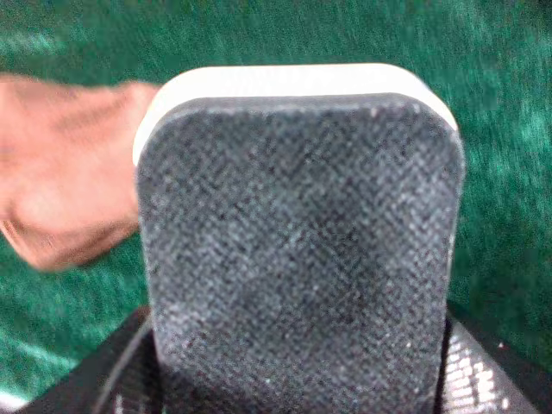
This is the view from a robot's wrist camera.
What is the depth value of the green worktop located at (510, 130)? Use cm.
About 29.7 cm.
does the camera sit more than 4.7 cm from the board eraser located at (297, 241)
Yes.
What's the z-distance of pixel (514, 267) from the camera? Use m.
It's roughly 0.317 m from the lens.
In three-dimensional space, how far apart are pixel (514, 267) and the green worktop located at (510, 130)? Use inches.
Looks like 3.2 in.
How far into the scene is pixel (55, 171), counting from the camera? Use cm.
Around 31.7 cm.
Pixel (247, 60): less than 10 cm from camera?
No.
